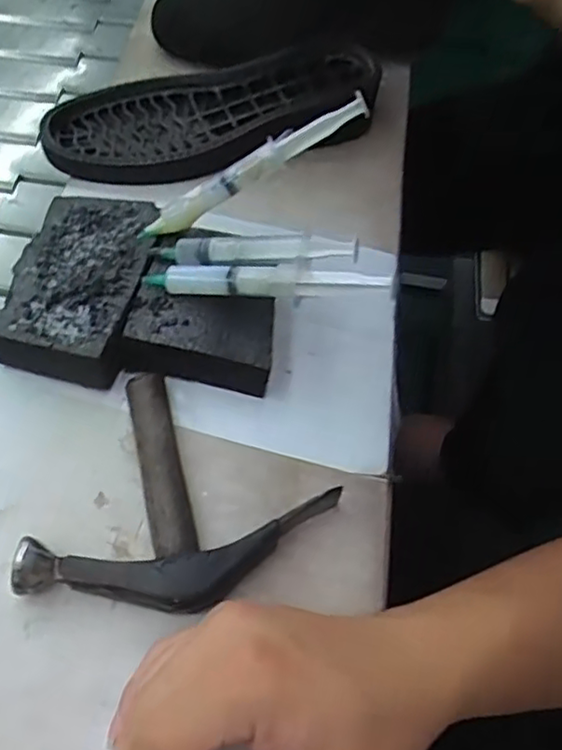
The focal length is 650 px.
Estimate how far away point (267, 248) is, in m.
0.378
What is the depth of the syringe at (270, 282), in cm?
36.8
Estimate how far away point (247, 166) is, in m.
0.386
